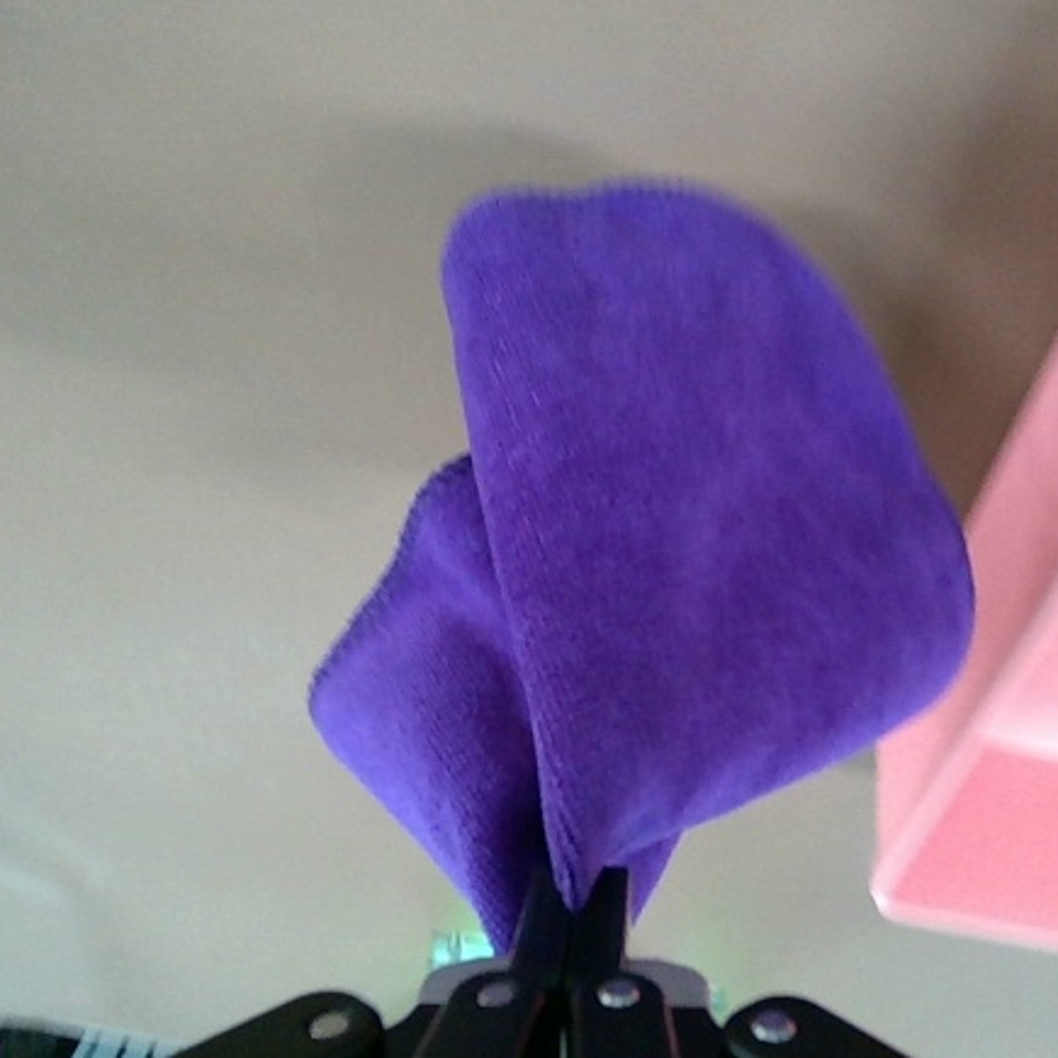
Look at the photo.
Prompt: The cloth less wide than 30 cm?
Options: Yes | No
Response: Yes

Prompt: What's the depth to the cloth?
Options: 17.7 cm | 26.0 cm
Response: 17.7 cm

